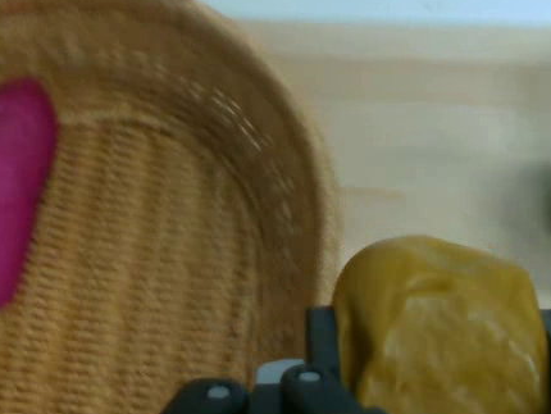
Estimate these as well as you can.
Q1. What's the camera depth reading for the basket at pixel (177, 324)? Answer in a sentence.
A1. It's about 14.9 in away.

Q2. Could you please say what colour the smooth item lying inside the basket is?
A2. Magenta pink

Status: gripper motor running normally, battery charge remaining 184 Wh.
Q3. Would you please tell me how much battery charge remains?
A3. The remaining battery charge is 184 Wh.

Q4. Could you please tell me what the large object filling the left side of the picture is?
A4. It is a round woven basket.

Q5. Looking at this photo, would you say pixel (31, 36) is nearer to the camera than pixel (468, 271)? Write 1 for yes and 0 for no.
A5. 0

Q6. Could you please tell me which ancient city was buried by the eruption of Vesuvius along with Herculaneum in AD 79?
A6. Pompeii

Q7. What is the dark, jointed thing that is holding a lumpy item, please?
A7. A robotic gripper

